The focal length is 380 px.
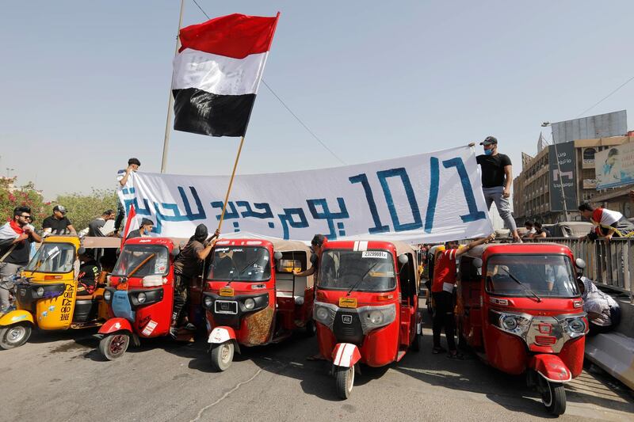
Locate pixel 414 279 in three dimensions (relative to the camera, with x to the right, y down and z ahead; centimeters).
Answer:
(181, 128, 707)

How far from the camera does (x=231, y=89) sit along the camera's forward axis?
7992mm

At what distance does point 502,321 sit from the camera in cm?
511

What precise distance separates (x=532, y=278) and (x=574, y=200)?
5788 cm

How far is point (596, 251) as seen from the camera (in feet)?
23.8

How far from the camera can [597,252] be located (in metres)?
7.26

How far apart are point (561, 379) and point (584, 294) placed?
96.2 inches

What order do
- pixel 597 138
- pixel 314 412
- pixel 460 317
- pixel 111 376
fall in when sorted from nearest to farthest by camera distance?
pixel 314 412
pixel 111 376
pixel 460 317
pixel 597 138

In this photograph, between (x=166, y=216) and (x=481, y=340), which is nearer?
(x=481, y=340)

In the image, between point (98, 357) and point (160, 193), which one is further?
point (160, 193)

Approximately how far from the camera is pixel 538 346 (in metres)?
4.85

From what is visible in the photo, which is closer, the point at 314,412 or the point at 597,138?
the point at 314,412

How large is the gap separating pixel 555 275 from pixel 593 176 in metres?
58.9

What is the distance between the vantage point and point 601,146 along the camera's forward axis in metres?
52.1

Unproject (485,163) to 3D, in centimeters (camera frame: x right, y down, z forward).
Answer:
(313, -88, 705)

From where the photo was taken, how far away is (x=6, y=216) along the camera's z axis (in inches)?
814

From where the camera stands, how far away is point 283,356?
22.3 ft

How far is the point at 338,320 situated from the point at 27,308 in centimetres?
599

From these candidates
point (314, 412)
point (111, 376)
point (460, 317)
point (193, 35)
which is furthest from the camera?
point (193, 35)

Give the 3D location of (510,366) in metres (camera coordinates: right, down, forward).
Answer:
(2.57, 2.06, 5.04)

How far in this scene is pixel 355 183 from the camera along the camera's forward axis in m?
7.18

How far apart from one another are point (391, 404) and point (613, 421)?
8.20 feet

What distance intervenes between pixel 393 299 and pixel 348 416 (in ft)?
5.47
